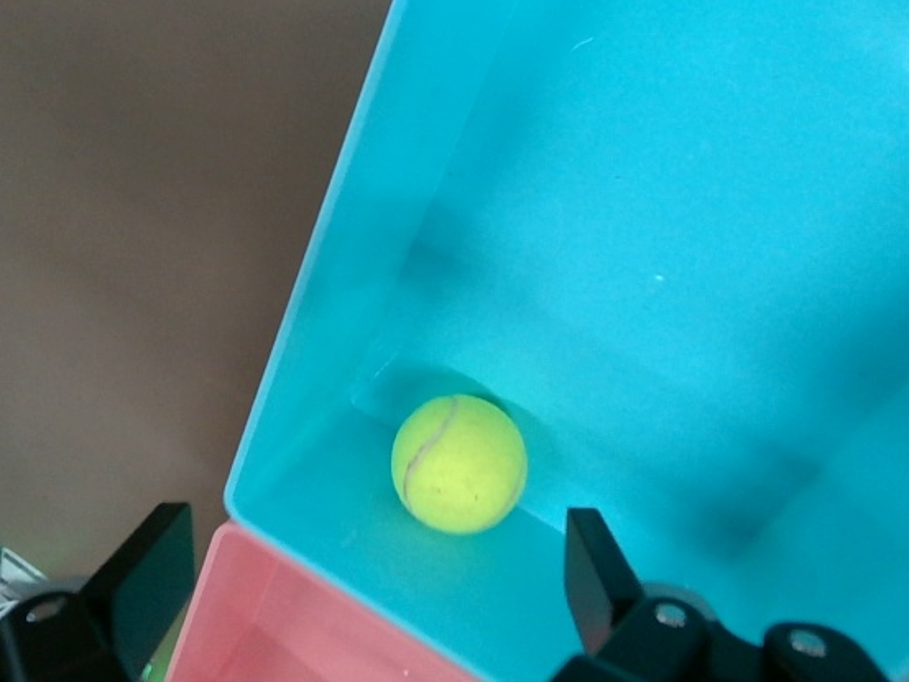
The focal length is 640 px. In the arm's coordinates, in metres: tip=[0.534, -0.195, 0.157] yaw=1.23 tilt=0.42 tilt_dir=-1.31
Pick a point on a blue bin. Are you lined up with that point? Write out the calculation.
Blue bin: at (684, 138)
Spot straight below the gripper: (512, 310)
Error right in the picture ≈ 0.066 m
Error up in the picture ≈ 0.082 m
Picture right, in the arm's axes = (cos(yaw), sin(yaw)) = (cos(1.23), sin(1.23)) = (0.334, 0.942)
Picture up, in the arm's axes = (-sin(yaw), cos(yaw)) = (-0.942, 0.334)
Move = error right * picture right + error up * picture up = 0.066 * (0.334, 0.942) + 0.082 * (-0.942, 0.334) = (-0.055, 0.090) m
New position = tip + move = (0.534, -0.195) + (-0.055, 0.090) = (0.479, -0.105) m
Distance to move = sqrt((-0.055)^2 + 0.090^2) = 0.105 m
Lined up (within 0.02 m)? 0.105 >= 0.02, so no
